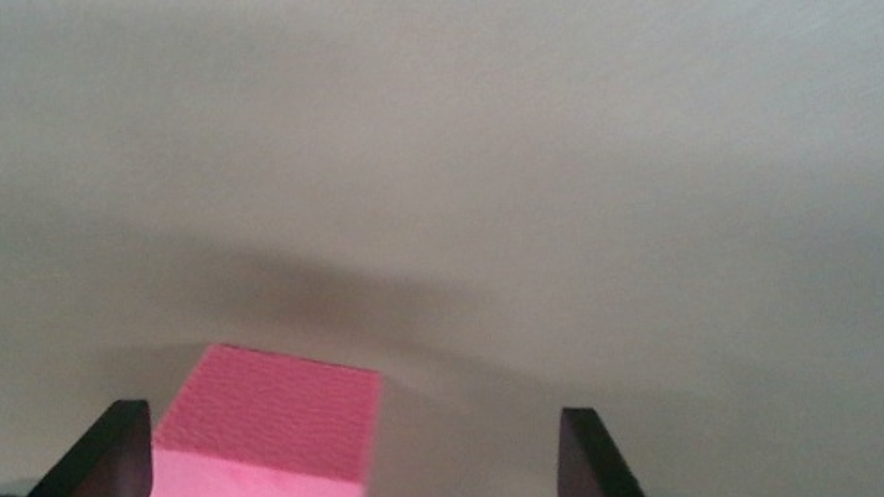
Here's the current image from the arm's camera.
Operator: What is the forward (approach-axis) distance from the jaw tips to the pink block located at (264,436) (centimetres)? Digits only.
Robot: 3.7
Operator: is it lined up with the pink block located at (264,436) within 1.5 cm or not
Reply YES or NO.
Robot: NO
